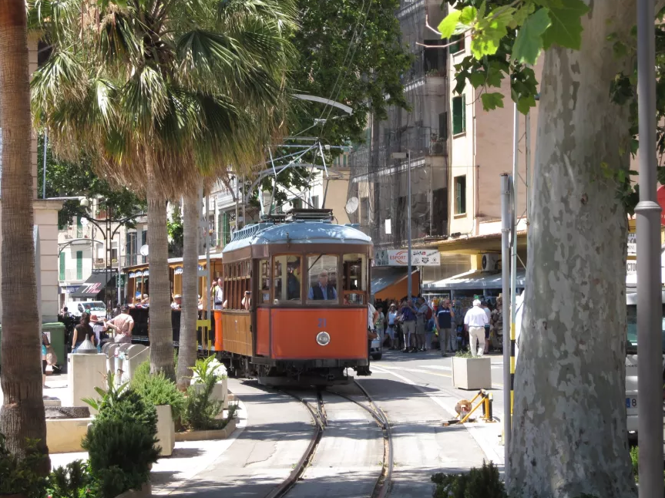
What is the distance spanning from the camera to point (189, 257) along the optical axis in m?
18.0

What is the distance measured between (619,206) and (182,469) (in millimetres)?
7041

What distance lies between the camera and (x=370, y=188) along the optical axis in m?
48.1

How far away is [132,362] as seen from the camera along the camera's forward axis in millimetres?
17460

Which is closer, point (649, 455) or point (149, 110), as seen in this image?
point (649, 455)

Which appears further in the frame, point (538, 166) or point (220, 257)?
point (220, 257)

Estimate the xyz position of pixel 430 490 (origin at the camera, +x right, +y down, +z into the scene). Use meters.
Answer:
(1.00, 2.46, 10.70)

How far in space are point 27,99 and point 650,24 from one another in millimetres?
5975

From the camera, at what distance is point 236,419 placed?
1647 cm

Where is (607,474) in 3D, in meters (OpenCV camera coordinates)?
(1.84, 1.51, 7.04)

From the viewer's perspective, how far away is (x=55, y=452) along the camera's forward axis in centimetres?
1245

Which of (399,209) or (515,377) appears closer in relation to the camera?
(515,377)

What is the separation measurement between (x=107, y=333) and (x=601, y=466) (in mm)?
29128

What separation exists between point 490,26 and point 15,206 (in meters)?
5.60

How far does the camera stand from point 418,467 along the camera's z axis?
12.3 metres

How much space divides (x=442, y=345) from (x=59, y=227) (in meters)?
38.4

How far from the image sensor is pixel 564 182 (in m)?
7.18

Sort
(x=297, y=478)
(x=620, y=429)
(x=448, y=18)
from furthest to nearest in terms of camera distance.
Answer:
(x=297, y=478) → (x=620, y=429) → (x=448, y=18)

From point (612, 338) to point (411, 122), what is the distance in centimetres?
3740

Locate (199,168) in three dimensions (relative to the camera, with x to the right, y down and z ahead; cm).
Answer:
(-174, -105, 1368)

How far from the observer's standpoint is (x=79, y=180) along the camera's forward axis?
49519 millimetres

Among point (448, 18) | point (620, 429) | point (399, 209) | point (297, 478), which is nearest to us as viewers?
point (448, 18)

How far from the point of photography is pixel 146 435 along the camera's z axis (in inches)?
404
